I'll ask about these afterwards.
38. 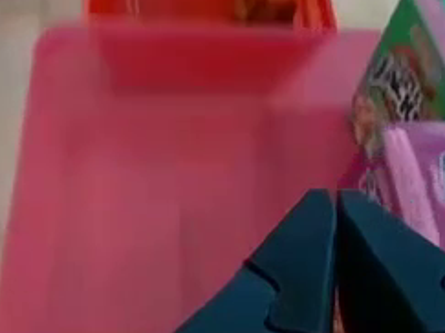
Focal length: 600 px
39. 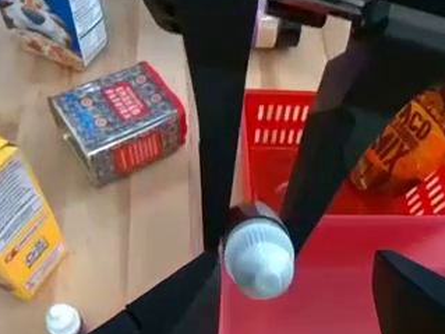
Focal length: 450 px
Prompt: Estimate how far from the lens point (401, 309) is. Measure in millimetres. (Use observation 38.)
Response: 67

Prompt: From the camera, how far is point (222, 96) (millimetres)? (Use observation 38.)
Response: 389

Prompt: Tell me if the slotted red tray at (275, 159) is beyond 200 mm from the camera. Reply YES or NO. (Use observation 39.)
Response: YES

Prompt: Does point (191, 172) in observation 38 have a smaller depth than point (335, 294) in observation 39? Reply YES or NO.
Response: NO

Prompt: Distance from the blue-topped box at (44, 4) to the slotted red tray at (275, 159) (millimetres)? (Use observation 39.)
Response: 219

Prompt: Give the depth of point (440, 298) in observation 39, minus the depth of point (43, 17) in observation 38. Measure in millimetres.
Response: -342

